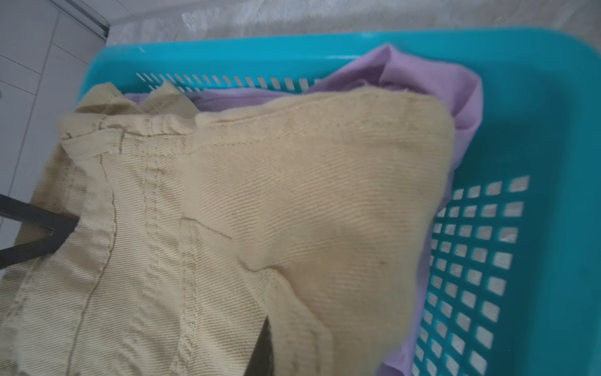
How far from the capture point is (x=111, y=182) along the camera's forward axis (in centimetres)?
15.7

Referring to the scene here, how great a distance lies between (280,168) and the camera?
0.345ft

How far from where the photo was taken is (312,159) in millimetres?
97

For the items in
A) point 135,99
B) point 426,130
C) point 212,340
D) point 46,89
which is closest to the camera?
point 426,130

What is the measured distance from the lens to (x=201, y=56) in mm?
149

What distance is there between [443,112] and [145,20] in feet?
1.66

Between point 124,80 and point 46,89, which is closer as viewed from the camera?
point 124,80

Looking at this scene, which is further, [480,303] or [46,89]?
[46,89]

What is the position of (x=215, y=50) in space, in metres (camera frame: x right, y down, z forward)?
(-0.055, -0.091, 0.144)

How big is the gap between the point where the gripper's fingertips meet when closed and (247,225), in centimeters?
4.6

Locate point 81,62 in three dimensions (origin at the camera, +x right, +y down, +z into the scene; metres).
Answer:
(-0.446, -0.254, 0.441)

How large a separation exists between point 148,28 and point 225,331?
487mm

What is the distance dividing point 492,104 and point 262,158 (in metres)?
0.11

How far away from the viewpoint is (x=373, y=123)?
0.09 meters

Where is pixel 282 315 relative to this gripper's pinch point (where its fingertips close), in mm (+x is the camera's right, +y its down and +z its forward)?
(-5, -10, -20)

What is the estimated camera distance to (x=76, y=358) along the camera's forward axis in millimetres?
143

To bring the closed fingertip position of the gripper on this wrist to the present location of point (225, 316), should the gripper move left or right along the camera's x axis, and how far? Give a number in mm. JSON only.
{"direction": "left", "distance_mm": 39}

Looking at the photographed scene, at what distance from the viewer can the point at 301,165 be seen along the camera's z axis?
0.325 ft

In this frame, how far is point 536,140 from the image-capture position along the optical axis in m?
0.08

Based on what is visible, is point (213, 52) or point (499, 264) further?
point (213, 52)

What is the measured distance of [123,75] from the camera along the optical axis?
19.0 cm

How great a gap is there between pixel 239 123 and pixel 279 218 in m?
0.06

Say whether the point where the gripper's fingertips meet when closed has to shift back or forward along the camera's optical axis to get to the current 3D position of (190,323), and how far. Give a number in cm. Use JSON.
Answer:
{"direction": "forward", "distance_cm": 3.0}

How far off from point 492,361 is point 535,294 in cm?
3.4

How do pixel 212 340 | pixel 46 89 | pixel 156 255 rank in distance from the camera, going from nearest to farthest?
pixel 212 340
pixel 156 255
pixel 46 89

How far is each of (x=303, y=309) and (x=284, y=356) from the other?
0.01 metres

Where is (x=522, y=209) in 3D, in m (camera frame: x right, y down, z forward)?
(0.095, 0.007, 0.087)
